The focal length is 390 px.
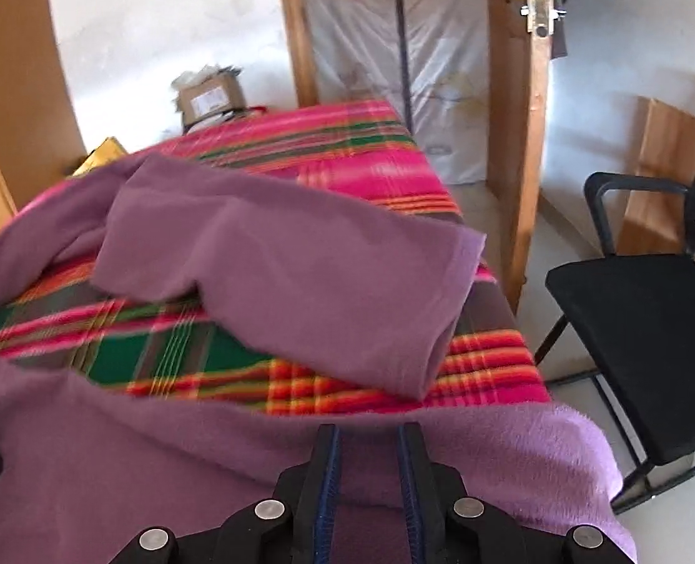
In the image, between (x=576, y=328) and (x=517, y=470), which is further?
(x=576, y=328)

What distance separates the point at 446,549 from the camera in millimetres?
60

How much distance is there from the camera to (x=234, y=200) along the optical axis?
25.5cm

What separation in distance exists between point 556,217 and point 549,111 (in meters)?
0.462

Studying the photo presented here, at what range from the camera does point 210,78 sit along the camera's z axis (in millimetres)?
1177

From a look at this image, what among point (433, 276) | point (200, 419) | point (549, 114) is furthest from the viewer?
point (549, 114)

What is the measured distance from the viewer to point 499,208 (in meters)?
1.641

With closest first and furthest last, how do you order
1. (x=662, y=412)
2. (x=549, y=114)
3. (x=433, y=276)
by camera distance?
1. (x=433, y=276)
2. (x=662, y=412)
3. (x=549, y=114)

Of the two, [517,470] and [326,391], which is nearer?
[517,470]

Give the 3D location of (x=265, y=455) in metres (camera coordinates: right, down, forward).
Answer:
(-0.028, 0.057, 0.118)

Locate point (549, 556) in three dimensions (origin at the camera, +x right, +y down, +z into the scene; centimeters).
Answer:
(4.0, 5.4, 5.5)

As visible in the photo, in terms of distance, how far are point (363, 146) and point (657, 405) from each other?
0.536m

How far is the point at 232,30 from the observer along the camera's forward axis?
116.9 cm

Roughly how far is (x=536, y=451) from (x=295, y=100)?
1.494 m

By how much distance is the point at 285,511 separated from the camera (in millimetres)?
69

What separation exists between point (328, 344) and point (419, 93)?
1.748 m

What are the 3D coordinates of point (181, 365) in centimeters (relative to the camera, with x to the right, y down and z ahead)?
(-8.2, 3.8, 17.4)

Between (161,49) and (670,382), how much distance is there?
1.776 meters

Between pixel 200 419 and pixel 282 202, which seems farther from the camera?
pixel 282 202

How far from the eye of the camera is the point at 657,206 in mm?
794

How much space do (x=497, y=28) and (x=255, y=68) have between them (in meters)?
1.007

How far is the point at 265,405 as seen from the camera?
0.149 metres

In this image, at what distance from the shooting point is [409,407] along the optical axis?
138 mm
